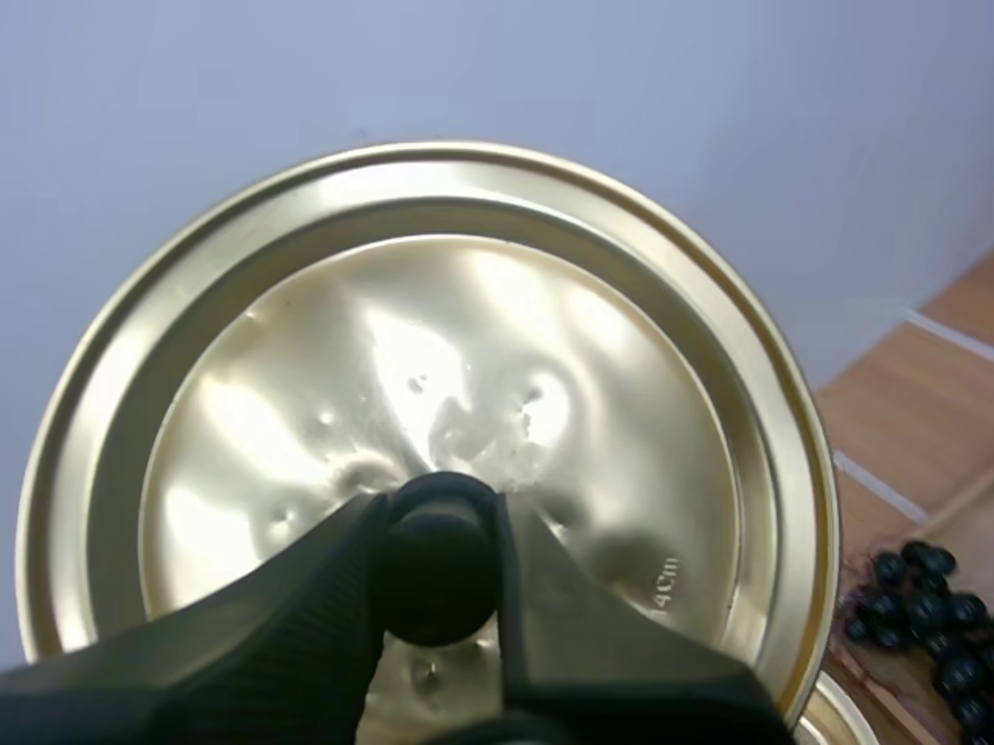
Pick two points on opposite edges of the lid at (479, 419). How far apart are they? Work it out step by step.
Actual size ~ 18.0 cm
Edge pixels: (59, 384), (827, 448)
Size in pixels = sqrt((827 - 59)**2 + (448 - 384)**2) = 771 px
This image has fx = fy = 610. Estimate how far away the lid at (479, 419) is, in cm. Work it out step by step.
Distance = focal length * actual size / size in pixels = 610 * 18.0 / 771 = 14.2 cm
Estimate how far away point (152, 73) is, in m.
0.311
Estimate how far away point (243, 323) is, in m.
0.152
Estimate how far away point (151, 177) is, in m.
0.335
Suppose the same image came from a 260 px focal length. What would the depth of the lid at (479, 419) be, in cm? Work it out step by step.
Distance = focal length * actual size / size in pixels = 260 * 18.0 / 771 = 6.1 cm
